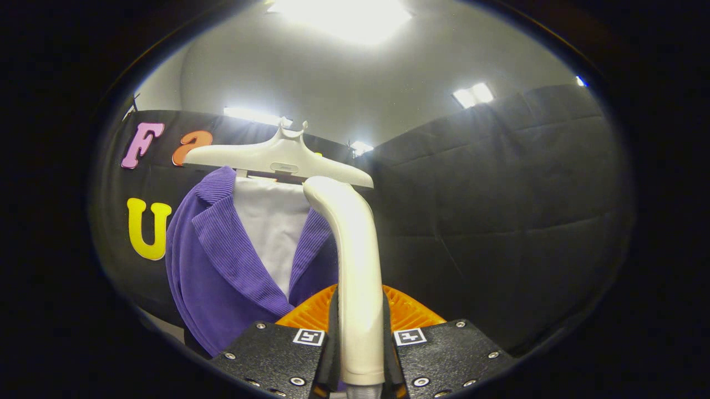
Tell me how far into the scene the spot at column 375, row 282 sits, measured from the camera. The depth is 10.6 cm.
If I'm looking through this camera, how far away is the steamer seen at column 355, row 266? I'd say 11.1 cm.
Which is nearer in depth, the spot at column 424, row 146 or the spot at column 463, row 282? The spot at column 463, row 282 is nearer the lens.
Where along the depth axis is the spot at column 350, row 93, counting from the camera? The camera is 149.8 cm from the spot at column 350, row 93.
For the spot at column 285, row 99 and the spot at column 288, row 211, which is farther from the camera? The more distant is the spot at column 285, row 99.
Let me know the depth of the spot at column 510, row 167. Somewhere near 41.3 cm.
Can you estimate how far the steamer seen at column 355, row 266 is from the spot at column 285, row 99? About 223.1 cm, straight-line.
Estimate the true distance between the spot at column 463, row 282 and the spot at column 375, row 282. They're about 56.1 cm apart.
